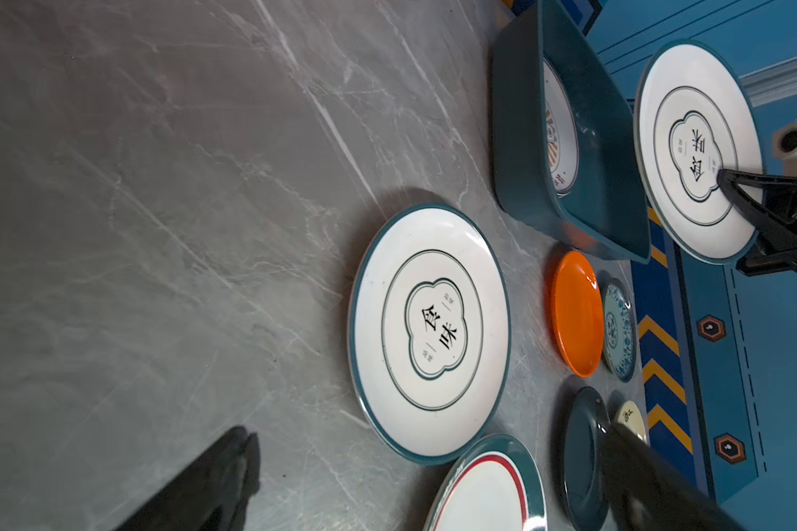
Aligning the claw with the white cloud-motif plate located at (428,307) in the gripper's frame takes 0.3 centimetres right and 8.9 centimetres down.
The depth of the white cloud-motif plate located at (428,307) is 29.3 centimetres.
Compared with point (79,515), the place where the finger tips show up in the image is higher.
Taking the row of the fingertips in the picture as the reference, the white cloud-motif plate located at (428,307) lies above it.
